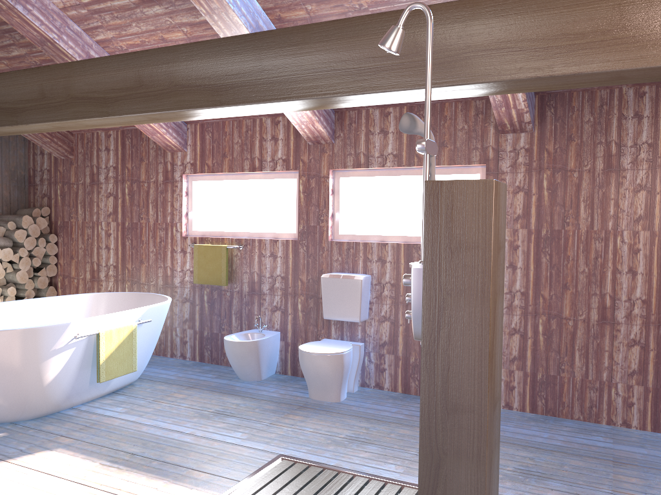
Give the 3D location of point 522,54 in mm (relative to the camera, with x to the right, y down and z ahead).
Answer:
(873, -879, 2603)

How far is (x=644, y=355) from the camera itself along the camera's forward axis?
368 cm

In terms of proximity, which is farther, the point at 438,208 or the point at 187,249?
the point at 187,249

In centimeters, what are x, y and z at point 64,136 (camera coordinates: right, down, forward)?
(-275, -115, 592)

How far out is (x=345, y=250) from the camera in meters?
4.62

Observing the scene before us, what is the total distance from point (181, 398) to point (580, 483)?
2.71 metres

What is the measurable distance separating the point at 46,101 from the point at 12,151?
2.63m

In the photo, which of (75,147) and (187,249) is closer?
(187,249)

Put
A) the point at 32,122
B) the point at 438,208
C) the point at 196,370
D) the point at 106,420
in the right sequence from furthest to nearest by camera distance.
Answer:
the point at 196,370, the point at 32,122, the point at 106,420, the point at 438,208

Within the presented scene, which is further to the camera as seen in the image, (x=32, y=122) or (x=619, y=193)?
(x=32, y=122)

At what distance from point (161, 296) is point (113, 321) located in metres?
1.01

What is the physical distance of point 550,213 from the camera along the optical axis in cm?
390

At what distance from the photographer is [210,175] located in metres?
5.31

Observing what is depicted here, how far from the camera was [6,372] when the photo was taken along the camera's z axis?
346cm

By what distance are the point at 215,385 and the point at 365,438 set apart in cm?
158

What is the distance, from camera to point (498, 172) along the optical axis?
159 inches

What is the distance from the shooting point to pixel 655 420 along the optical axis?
12.0 feet

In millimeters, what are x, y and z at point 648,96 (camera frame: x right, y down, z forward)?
(2010, -957, 3620)

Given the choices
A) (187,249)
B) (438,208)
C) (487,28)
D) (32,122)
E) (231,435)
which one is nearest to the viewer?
(438,208)

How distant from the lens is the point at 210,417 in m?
3.83

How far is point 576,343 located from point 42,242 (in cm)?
519

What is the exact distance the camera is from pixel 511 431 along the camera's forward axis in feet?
12.0

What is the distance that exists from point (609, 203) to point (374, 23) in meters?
1.99
